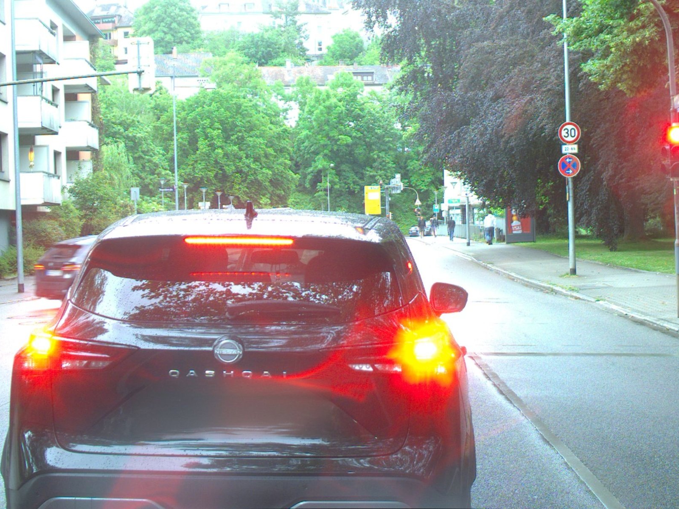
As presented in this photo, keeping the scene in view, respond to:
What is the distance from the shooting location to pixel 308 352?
5.12 metres

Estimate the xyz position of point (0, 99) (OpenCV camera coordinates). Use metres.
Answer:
(-9.95, -4.53, 42.78)

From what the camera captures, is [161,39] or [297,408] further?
[161,39]

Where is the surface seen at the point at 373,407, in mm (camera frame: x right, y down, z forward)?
(118, 534, 5098)

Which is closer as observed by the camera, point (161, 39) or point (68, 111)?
point (161, 39)

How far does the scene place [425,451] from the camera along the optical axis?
205 inches

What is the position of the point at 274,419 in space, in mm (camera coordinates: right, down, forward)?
(-228, 578, 5125)

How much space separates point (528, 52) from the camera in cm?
4868

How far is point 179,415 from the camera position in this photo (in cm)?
515

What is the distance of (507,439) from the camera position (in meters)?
10.8

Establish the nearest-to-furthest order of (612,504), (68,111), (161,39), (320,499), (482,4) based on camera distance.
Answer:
1. (320,499)
2. (612,504)
3. (161,39)
4. (68,111)
5. (482,4)

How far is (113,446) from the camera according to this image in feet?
17.0

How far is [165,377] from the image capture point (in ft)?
16.5

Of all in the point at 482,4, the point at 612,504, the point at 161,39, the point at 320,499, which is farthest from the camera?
the point at 482,4

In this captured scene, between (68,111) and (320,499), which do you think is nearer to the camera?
(320,499)

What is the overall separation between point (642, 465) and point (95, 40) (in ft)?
200

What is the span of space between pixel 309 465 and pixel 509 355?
12.5 metres

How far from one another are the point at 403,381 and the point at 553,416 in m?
7.07

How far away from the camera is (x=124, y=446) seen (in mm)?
5187

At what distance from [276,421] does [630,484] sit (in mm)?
4391

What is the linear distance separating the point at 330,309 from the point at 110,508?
105 centimetres

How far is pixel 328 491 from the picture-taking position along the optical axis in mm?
5168

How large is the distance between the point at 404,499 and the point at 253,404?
63cm
